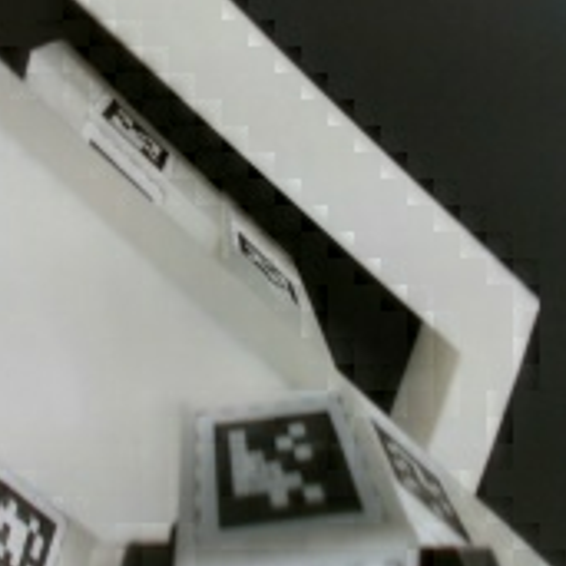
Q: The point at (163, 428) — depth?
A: Approximately 10.6cm.
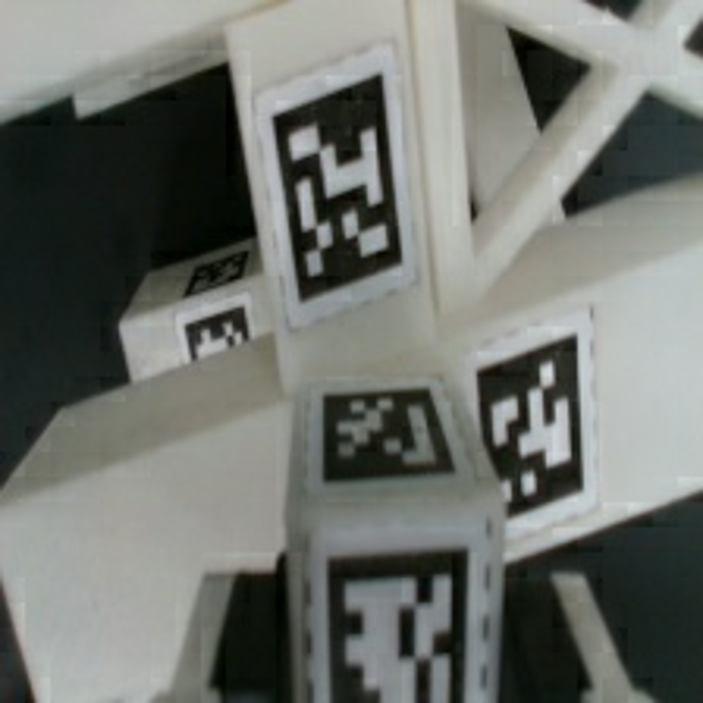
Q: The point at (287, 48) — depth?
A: Approximately 8.5cm.
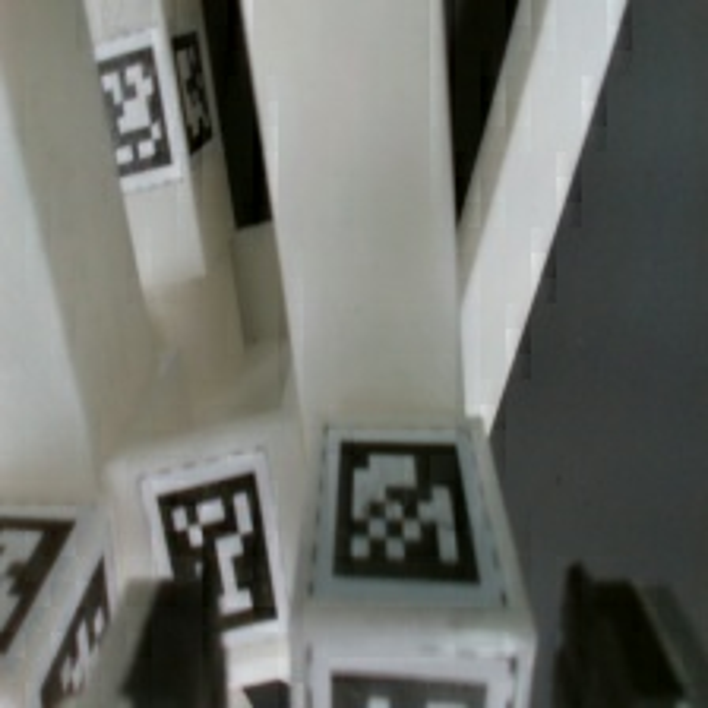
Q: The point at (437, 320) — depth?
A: Approximately 8.6cm.
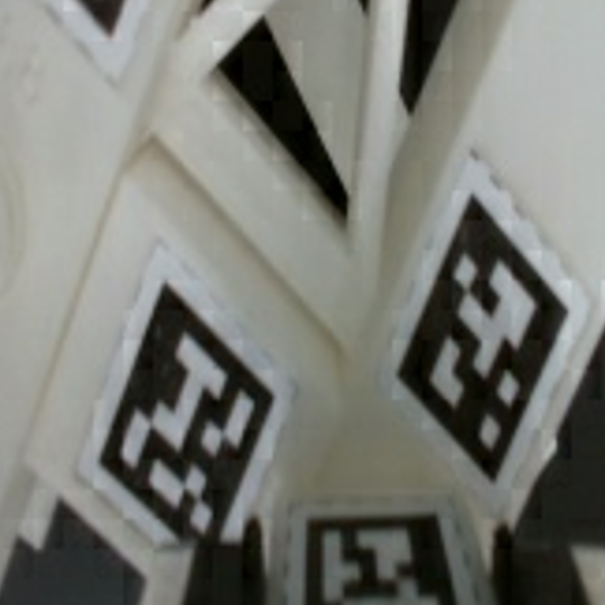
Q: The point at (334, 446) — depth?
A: Approximately 11.3cm.
